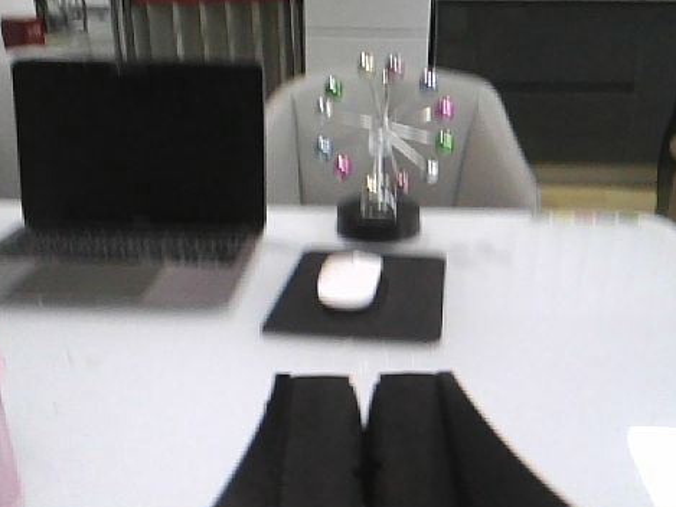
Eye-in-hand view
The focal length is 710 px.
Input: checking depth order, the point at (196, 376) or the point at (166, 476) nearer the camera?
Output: The point at (166, 476)
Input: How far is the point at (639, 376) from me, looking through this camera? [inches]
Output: 22.9 inches
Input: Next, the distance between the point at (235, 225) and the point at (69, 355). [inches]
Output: 11.8 inches
